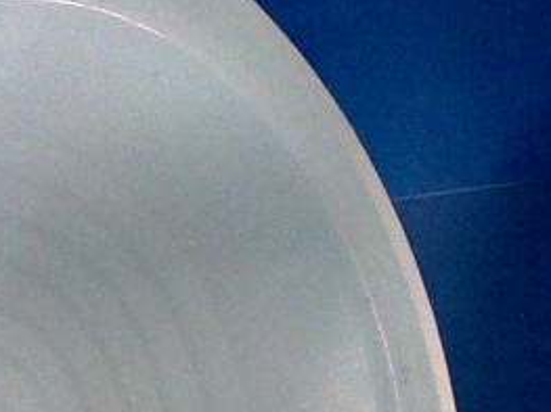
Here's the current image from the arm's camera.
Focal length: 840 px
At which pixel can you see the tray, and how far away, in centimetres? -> column 24, row 350, 14 centimeters
